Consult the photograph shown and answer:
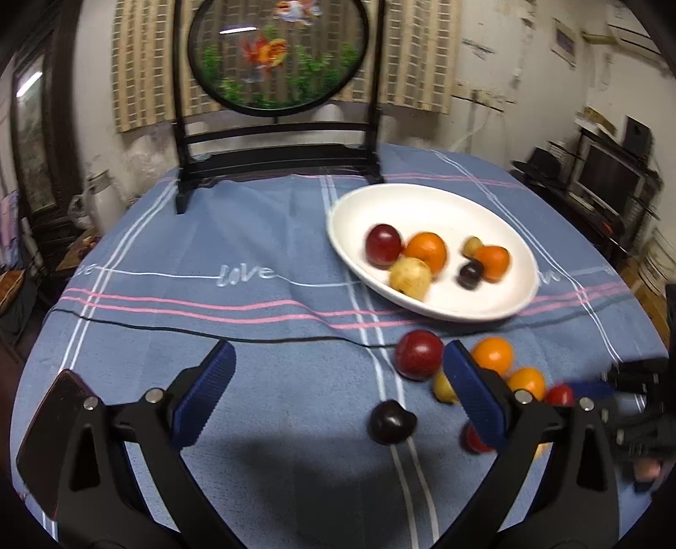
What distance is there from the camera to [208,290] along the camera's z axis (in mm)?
232

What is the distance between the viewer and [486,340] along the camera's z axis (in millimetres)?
173

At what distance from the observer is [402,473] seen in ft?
0.40

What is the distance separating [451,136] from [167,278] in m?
1.24

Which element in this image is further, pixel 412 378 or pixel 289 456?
pixel 412 378

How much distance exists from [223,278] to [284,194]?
0.641 feet

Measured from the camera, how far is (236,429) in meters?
0.14

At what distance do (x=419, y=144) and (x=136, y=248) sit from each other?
1150mm

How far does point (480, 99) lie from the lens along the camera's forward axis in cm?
91.0

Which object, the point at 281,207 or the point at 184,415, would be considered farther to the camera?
the point at 281,207

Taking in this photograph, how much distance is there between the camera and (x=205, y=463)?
116 mm

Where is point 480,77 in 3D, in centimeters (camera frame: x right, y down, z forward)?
(67.2, -89.9, 83.4)

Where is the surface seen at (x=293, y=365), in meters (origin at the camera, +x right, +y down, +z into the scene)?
(-0.034, 0.073, 0.183)

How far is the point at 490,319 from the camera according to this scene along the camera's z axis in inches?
7.11

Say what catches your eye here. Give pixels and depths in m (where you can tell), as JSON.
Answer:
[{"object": "red apple", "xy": [418, 354], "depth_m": 0.162}, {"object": "framed round goldfish screen", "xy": [277, 55], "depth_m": 0.300}, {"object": "dark plum", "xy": [390, 421], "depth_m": 0.136}, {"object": "black cable", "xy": [203, 334]}]

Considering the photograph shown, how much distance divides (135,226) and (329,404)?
0.36 meters

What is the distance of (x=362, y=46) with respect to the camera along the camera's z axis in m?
0.31

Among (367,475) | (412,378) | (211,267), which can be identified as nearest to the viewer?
(367,475)
